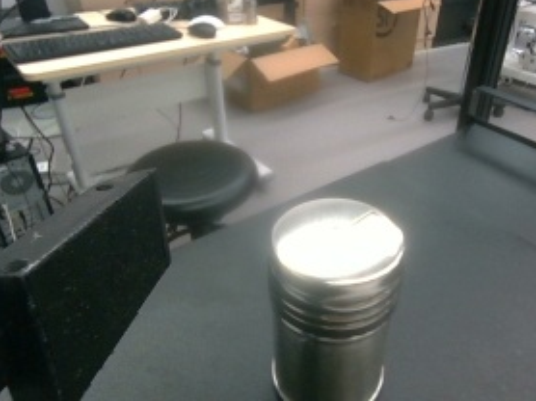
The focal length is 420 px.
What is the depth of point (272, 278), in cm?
12.1
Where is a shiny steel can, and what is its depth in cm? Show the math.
Pixel: (334, 278)
Opposite edges: (272, 299), (396, 299)
Apparent size = 396 - 272 = 124 px
Actual size ≈ 3.6 cm
Distance from the camera = focal length · actual size / apparent size = 420 · 3.6 / 124 = 12.2 cm
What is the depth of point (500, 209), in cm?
27.7
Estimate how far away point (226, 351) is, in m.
0.18
